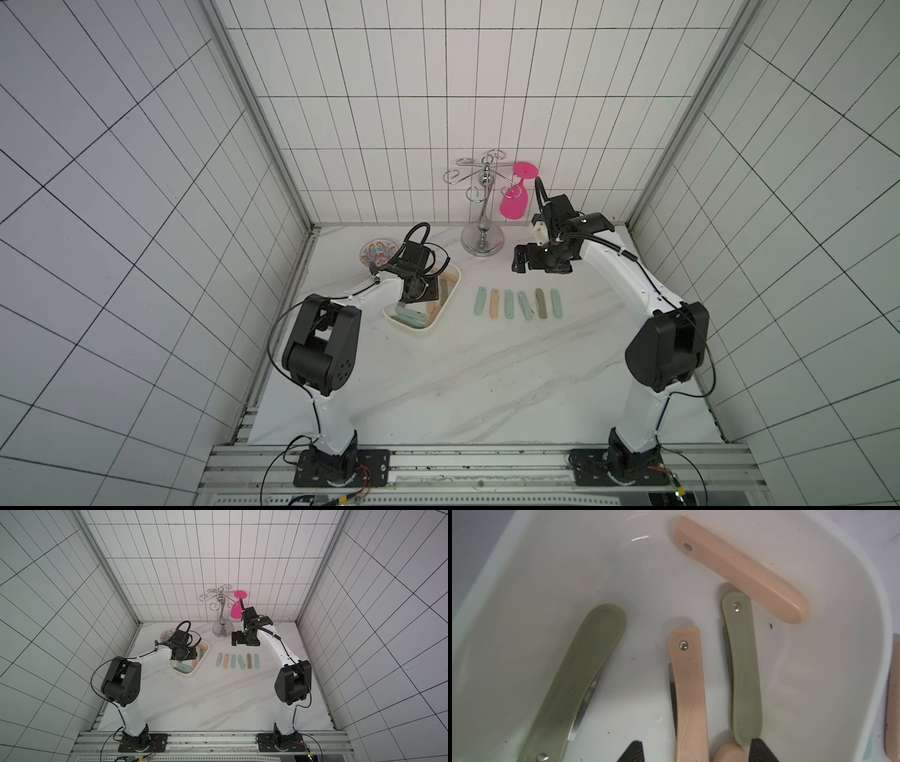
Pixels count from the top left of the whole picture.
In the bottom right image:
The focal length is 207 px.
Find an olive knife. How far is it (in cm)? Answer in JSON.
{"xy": [742, 669], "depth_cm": 13.8}
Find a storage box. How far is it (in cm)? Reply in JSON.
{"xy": [856, 605], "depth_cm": 10.9}
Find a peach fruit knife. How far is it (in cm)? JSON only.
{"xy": [688, 711], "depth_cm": 13.1}
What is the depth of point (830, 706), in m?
0.114
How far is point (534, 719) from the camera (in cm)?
11.2
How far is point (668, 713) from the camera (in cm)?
13.7
